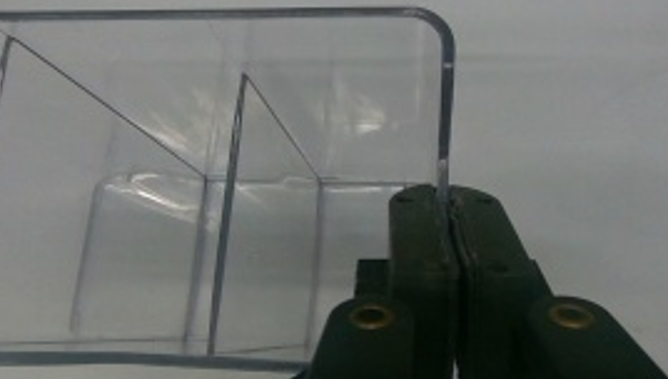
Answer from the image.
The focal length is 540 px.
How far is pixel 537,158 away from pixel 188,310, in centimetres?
13.1 cm.
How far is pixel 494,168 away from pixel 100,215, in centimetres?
14.3 cm.
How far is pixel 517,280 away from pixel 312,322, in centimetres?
11.5 cm.
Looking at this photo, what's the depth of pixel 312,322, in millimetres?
181 mm.
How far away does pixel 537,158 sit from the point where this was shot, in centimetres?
18.3 cm.
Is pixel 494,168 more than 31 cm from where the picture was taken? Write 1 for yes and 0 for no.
0
